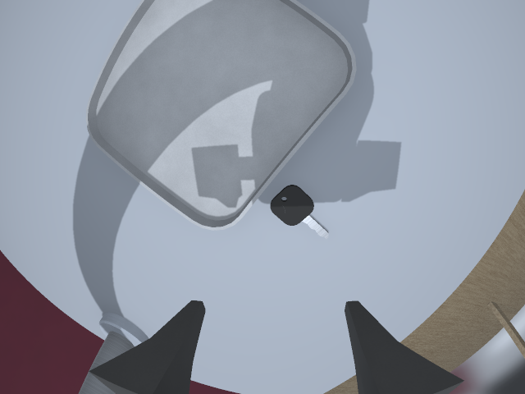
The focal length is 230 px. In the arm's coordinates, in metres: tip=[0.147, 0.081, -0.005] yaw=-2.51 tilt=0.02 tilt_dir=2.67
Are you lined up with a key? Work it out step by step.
Key: at (296, 208)
Spot straight below the gripper: (277, 230)
Gap right in the picture ≈ 0.015 m
Gap up in the picture ≈ 0.019 m
Picture right, in the arm's axes = (cos(yaw), sin(yaw)) = (cos(-2.51), sin(-2.51)) = (-0.807, -0.590)
Picture up, in the arm's axes = (-sin(yaw), cos(yaw)) = (0.590, -0.807)
Move = gap right × picture right + gap up × picture up = 0.015 × (-0.807, -0.590) + 0.019 × (0.590, -0.807) = (-0.001, -0.024) m
Target = tip + move = (0.147, 0.081) + (-0.001, -0.024) = (0.146, 0.057) m
Length of the move = √((-0.001)² + (-0.024)²) = 0.024 m
Lined up (within 0.02 m)? 0.024 ≥ 0.02, so no
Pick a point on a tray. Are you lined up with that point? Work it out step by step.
Tray: at (216, 98)
Spot straight below the gripper: (277, 230)
Gap right in the picture ≈ -0.037 m
Gap up in the picture ≈ 0.100 m
Picture right, in the arm's axes = (cos(yaw), sin(yaw)) = (cos(-2.51), sin(-2.51)) = (-0.807, -0.590)
Picture up, in the arm's axes = (-sin(yaw), cos(yaw)) = (0.590, -0.807)
Move = gap right × picture right + gap up × picture up = -0.037 × (-0.807, -0.590) + 0.100 × (0.590, -0.807) = (0.089, -0.059) m
Target = tip + move = (0.147, 0.081) + (0.089, -0.059) = (0.236, 0.022) m
Length of the move = √(0.089² + (-0.059)²) = 0.107 m
Lined up (within 0.02 m)? 0.107 ≥ 0.02, so no
